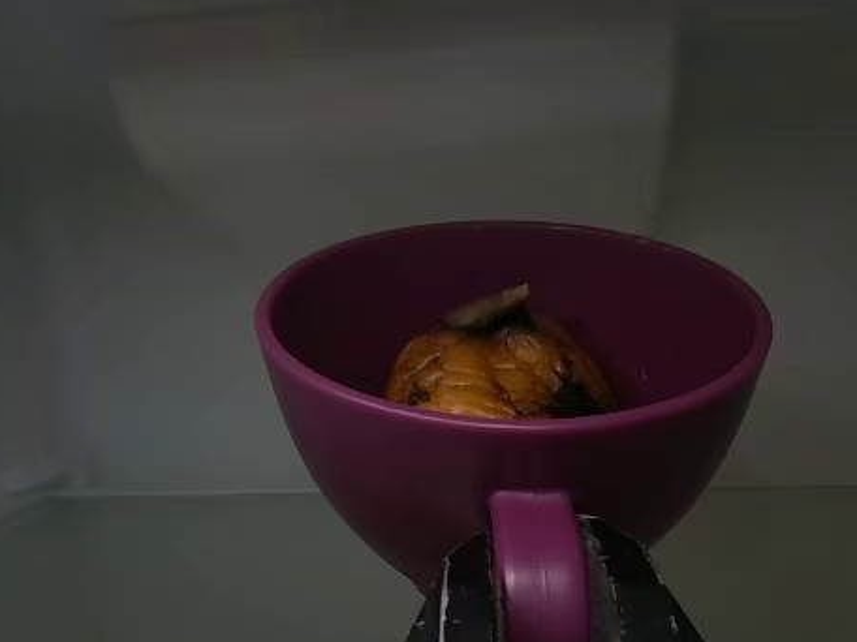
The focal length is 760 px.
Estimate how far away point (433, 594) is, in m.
0.09
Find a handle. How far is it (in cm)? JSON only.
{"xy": [534, 524], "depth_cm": 9.8}
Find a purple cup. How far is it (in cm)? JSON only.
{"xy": [418, 477], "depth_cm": 11.1}
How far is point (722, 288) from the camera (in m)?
0.16
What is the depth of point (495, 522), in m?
0.10
